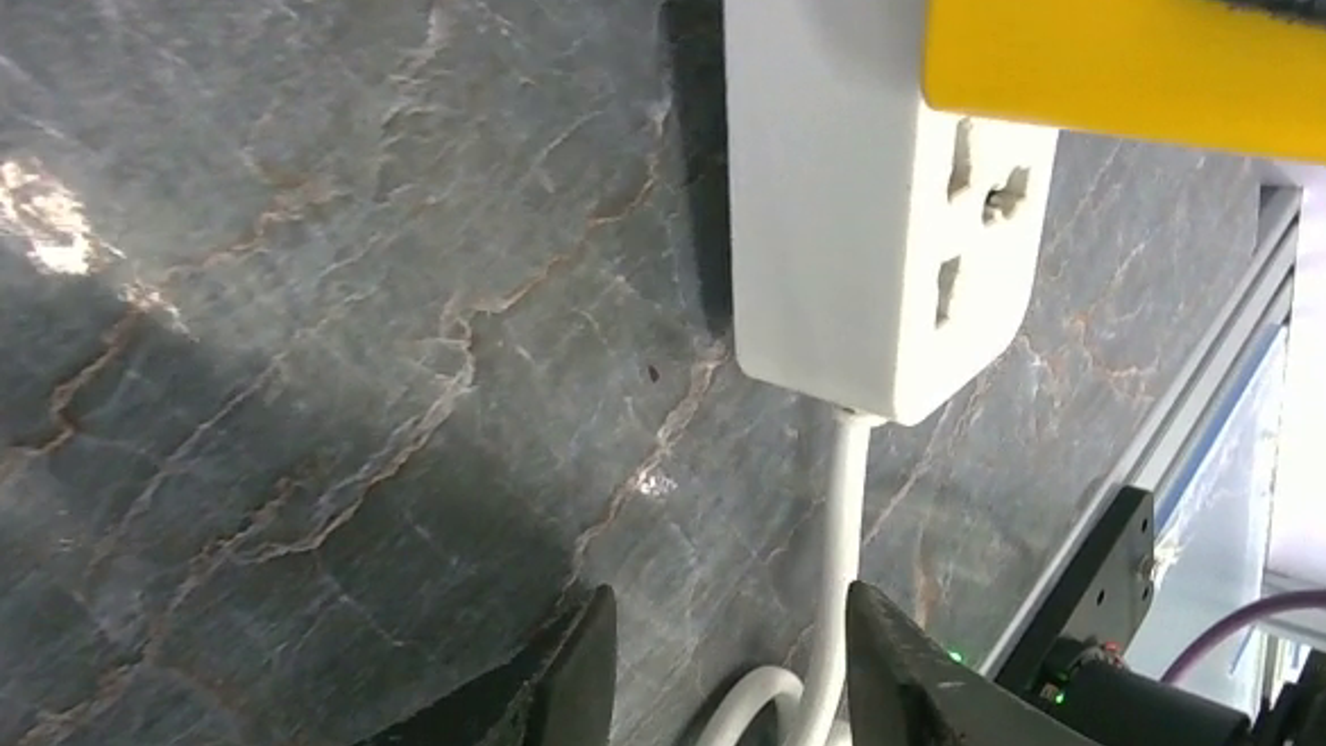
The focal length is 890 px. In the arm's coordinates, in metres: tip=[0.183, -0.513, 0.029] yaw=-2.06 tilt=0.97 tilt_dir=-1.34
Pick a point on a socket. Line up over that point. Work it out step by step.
Socket: at (862, 198)
Going straight down, the gripper lands at: (653, 578)
Error right in the picture: about 0.004 m
Error up in the picture: about 0.065 m
Picture right, in the arm's axes = (cos(yaw), sin(yaw)) = (cos(-2.06), sin(-2.06)) = (-0.470, -0.883)
Picture up, in the arm's axes = (-sin(yaw), cos(yaw)) = (0.883, -0.470)
Move = error right * picture right + error up * picture up = 0.004 * (-0.470, -0.883) + 0.065 * (0.883, -0.470) = (0.056, -0.034) m
Target = tip + move = (0.183, -0.513) + (0.056, -0.034) = (0.239, -0.547) m
Length of the move = sqrt(0.056^2 + (-0.034)^2) = 0.066 m
Lined up before moving (within 0.02 m)? 0.066 >= 0.02, so no
